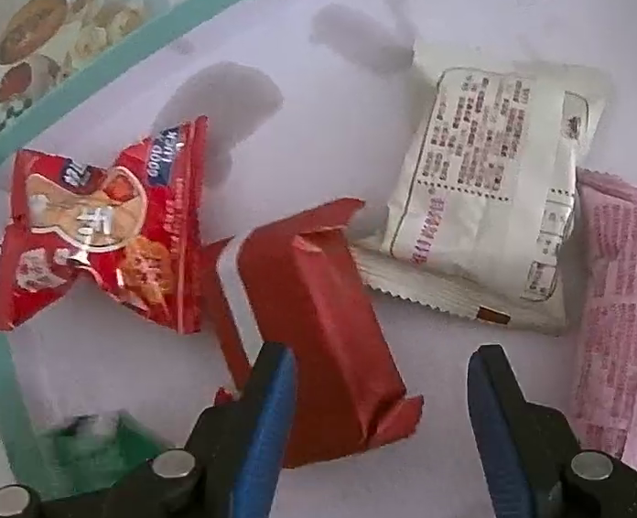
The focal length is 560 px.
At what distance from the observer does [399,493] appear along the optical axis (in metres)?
0.166

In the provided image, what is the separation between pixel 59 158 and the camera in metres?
0.192

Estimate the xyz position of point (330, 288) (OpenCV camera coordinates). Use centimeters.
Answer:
(0.3, 0.8, 15.4)

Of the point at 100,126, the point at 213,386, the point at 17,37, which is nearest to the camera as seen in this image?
the point at 213,386

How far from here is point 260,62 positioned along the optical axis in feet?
0.666

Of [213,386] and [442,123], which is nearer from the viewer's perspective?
[442,123]

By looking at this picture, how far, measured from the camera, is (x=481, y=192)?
15.2 centimetres

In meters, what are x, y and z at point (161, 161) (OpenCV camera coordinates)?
(-0.055, -0.033, 0.189)

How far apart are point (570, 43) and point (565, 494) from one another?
0.504 ft

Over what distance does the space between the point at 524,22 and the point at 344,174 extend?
0.083m

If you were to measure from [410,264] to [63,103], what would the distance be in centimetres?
15.1

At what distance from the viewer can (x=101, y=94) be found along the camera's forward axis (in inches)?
8.18

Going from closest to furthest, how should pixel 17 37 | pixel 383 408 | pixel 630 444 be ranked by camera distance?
pixel 630 444 < pixel 383 408 < pixel 17 37

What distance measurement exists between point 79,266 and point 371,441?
10.3 cm

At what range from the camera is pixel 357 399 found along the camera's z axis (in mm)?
147

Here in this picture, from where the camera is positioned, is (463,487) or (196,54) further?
(196,54)

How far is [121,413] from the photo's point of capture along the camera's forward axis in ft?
0.657

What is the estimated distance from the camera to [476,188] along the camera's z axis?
153 millimetres

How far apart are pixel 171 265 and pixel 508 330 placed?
4.21 inches

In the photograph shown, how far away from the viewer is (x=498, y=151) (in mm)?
153

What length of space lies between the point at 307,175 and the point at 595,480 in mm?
142

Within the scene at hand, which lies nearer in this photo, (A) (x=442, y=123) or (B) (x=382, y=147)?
(A) (x=442, y=123)

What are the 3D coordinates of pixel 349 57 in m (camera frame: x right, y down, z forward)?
(0.010, -0.072, 0.192)
